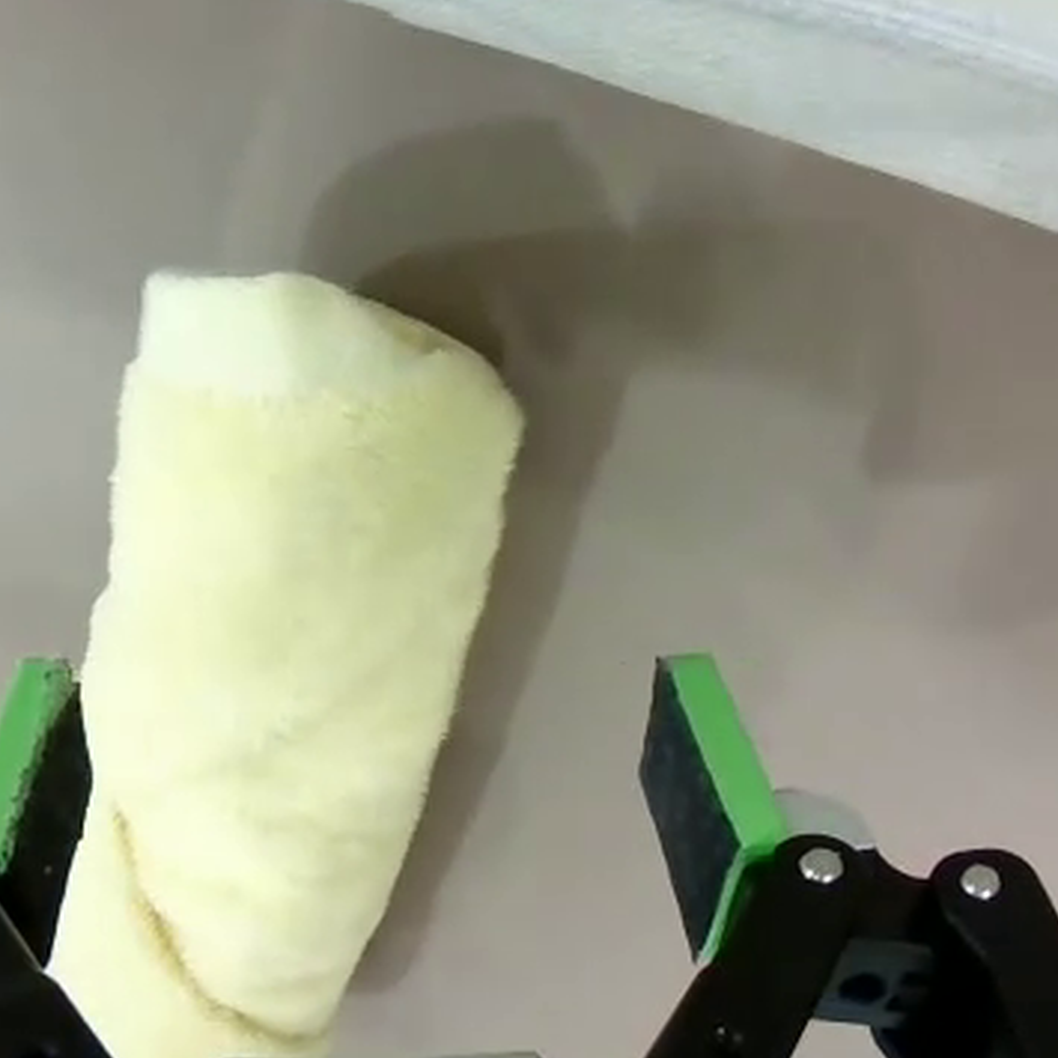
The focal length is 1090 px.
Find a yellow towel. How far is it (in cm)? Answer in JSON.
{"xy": [317, 445], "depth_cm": 17.2}
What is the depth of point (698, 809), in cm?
11.5
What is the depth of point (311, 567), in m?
0.178
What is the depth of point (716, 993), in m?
0.079
